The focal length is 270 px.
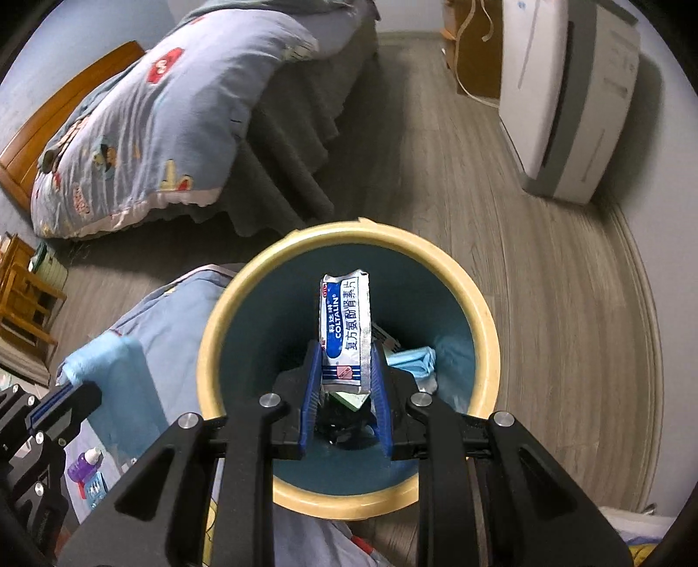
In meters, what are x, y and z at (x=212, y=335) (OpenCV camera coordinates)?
(-0.128, 0.047, 0.232)

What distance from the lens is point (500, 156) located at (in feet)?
2.097

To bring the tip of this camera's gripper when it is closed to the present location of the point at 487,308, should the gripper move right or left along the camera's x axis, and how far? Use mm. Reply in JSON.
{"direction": "right", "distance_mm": 111}

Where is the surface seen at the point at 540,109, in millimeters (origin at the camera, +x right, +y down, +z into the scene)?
(430, -389, 373)

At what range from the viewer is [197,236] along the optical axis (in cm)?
70.8

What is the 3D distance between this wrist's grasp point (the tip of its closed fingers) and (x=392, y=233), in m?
0.147

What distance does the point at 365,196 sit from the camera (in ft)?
2.111

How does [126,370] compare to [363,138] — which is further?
[363,138]

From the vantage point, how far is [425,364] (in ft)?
1.019

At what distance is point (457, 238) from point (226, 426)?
0.563 metres

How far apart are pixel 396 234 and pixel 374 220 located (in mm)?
376

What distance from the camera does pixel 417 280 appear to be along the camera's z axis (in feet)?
0.842

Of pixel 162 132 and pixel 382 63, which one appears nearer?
pixel 162 132

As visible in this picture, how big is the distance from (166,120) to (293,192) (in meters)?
0.255

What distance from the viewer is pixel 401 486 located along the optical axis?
148mm

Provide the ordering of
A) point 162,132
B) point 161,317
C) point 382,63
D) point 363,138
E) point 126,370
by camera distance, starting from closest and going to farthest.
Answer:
point 126,370 < point 162,132 < point 161,317 < point 363,138 < point 382,63

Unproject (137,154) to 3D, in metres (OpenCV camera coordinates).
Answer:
(-0.382, -0.242, 0.337)

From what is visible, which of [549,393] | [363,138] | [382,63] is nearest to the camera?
[549,393]

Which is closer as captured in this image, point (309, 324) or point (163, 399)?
point (163, 399)

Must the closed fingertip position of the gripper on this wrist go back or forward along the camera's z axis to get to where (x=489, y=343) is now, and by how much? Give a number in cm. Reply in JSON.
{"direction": "forward", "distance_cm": 5.0}

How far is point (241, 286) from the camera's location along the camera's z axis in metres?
0.253

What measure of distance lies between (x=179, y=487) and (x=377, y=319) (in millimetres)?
358

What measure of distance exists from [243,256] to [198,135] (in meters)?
0.433

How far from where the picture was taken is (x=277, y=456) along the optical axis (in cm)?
6.2

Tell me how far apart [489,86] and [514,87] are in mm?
436

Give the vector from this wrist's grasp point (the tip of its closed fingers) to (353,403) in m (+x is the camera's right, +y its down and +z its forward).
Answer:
(0.008, 0.110, 0.185)

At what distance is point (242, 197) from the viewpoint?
0.417 metres
